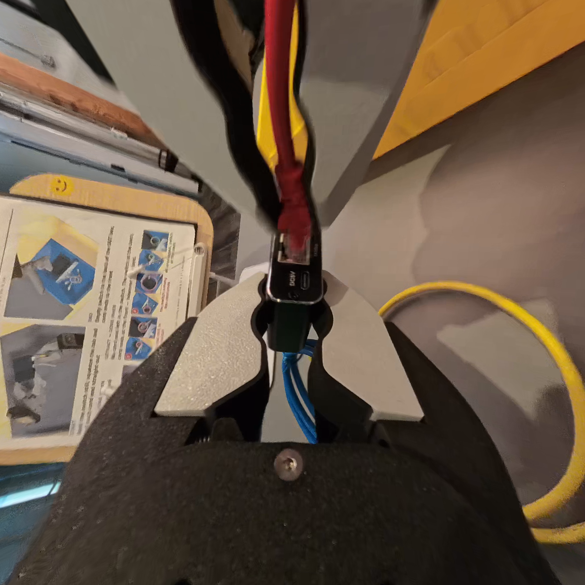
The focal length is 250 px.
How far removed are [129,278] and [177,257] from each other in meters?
0.065

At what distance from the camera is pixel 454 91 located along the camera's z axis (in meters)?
0.190

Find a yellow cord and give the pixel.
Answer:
[540,330]

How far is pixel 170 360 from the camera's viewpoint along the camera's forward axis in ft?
0.248

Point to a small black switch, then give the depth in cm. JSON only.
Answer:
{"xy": [296, 278], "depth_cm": 9.8}

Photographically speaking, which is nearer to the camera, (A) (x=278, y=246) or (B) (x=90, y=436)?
(B) (x=90, y=436)

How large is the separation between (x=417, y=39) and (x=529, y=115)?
8.45 inches

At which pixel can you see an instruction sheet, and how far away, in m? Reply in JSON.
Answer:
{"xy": [95, 300], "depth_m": 0.302}

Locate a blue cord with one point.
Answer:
(297,389)

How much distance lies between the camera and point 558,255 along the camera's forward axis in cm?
15.6

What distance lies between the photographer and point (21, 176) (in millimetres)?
3264

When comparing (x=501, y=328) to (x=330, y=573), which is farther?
(x=501, y=328)

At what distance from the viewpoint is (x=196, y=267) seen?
318 millimetres

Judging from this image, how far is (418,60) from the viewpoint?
0.166m

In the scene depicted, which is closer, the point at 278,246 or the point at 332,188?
the point at 332,188

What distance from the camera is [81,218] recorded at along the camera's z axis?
30.4cm

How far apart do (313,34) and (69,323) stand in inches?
14.84

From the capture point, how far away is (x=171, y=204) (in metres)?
0.335

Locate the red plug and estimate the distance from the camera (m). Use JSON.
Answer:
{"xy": [292, 221], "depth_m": 0.087}

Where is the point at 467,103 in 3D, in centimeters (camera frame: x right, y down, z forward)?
(14.4, -15.5, 20.1)

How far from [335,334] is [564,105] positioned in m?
0.230

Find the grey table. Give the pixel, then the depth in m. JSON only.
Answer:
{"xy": [474, 221], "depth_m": 0.197}

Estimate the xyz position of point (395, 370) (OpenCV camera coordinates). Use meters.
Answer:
(0.031, 0.024, 0.074)
